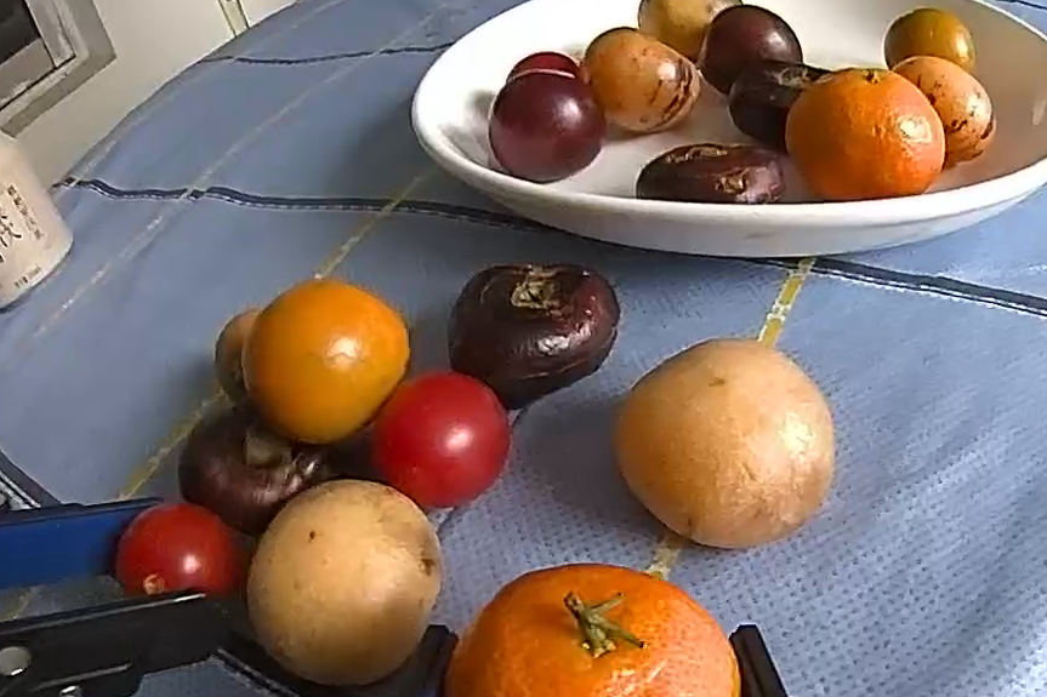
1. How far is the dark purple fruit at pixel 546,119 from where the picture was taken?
227 mm
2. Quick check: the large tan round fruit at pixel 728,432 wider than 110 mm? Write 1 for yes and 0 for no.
0
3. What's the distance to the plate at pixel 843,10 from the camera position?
308 mm
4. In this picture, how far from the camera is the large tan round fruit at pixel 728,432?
143 mm
